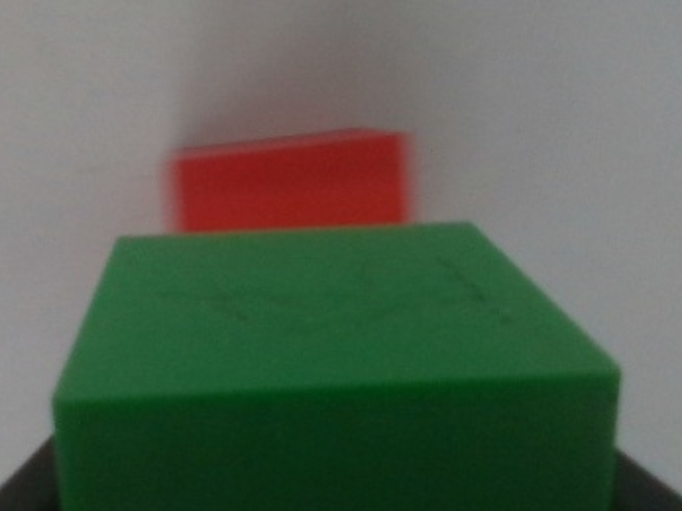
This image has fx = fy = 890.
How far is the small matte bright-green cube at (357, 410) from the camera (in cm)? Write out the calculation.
True size ≈ 5.7 cm
Edge pixels: (54, 410), (616, 410)
Size in pixels = 616 - 54 = 562 px
Distance from the camera = focal length * true size / size in pixels = 890 * 5.7 / 562 = 9.0 cm
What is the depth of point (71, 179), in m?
0.224
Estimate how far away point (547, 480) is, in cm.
9.0
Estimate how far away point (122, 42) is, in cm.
22.0
